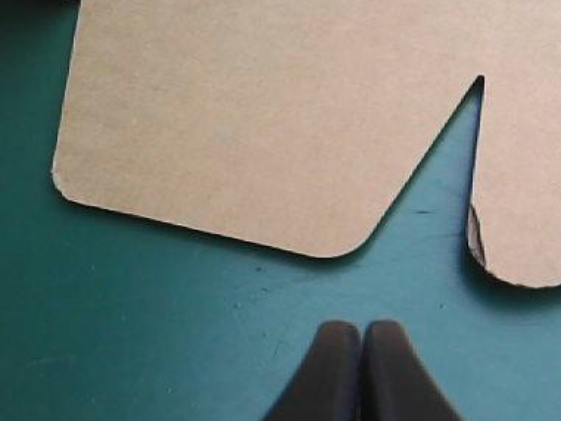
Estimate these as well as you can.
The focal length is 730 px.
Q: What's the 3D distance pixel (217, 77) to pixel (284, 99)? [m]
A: Roughly 0.03 meters.
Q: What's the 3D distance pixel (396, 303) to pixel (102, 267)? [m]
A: Roughly 0.10 meters.
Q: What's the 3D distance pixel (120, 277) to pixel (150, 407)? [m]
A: Roughly 0.05 meters.
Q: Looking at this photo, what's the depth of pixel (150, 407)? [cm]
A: Roughly 24 centimeters.
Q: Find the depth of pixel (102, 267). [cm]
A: Roughly 26 centimeters.
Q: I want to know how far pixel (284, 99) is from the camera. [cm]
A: Roughly 29 centimeters.
